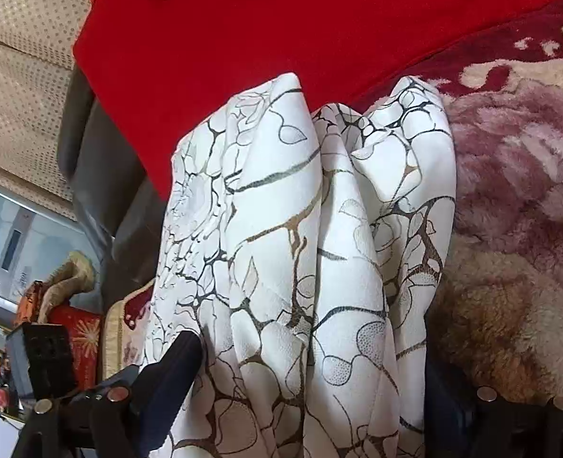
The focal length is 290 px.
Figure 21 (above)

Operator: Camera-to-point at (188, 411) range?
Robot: The point at (188, 411) sits about 8.4 cm away.
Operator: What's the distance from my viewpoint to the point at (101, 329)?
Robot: The point at (101, 329) sits about 72.4 cm away.
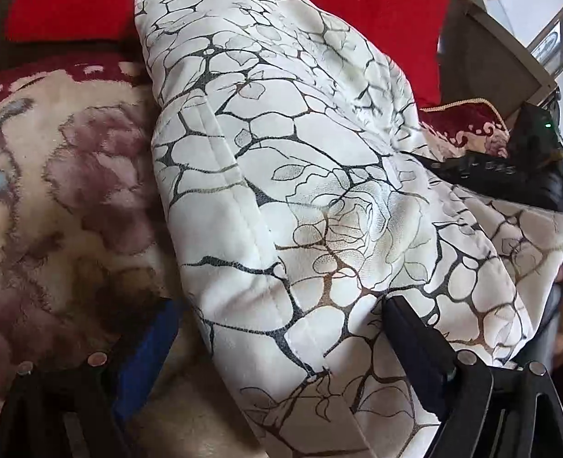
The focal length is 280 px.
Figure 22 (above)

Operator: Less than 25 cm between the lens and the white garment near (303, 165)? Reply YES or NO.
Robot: YES
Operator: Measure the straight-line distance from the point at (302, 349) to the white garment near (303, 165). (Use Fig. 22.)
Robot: It's about 7.2 cm.
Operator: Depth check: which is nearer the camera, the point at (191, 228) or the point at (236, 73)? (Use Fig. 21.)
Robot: The point at (191, 228) is the nearer one.
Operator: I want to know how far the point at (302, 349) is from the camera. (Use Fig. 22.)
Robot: Its depth is about 9.0 cm.
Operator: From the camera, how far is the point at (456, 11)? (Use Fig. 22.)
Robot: It's 60.2 cm away.
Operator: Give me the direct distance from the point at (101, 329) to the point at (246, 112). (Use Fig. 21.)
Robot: I get 85.7 cm.
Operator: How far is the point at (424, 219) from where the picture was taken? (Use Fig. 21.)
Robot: That's 10.2 cm.
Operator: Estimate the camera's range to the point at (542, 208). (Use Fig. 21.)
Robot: Maybe 9.1 cm.
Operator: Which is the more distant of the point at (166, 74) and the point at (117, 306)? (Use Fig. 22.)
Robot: The point at (166, 74) is further away.
